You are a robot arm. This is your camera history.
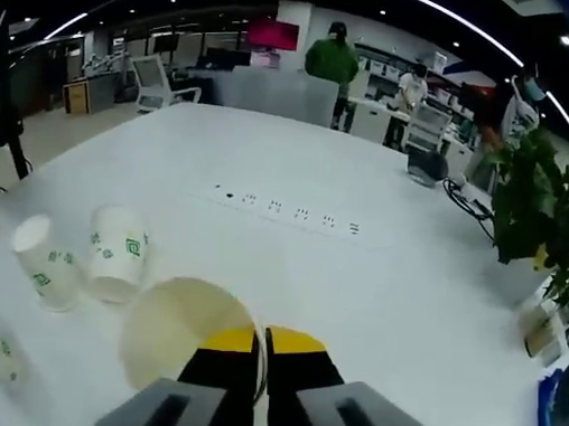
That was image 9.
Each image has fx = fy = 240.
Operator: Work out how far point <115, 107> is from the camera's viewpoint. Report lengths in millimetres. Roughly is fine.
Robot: 3357 millimeters
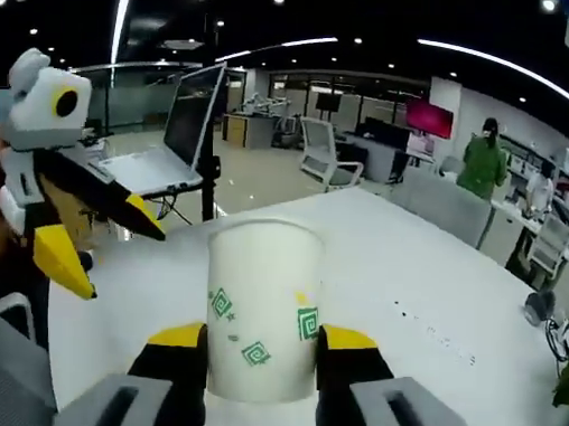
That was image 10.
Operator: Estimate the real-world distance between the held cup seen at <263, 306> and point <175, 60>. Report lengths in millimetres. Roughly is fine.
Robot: 6391 millimeters
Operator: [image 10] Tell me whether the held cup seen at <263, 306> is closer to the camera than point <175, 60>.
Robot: yes
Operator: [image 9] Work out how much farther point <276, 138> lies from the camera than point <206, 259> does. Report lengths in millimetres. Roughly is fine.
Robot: 383 millimeters
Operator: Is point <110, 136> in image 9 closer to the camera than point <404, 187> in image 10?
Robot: yes
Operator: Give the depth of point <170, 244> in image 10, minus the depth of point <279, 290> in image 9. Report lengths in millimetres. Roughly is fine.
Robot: 250 millimeters
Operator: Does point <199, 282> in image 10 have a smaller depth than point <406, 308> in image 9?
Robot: no
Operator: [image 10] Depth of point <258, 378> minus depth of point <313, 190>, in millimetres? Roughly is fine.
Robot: -3048 millimeters
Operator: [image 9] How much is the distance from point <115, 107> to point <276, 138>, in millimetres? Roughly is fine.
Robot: 4589 millimeters
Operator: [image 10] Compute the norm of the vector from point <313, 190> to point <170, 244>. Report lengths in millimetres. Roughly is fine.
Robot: 2729 millimeters
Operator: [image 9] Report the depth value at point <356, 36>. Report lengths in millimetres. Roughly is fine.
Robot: 3277 millimeters
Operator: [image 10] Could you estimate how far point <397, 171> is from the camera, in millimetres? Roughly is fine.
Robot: 3805 millimeters
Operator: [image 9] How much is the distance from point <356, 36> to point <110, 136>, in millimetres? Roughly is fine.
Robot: 4514 millimeters
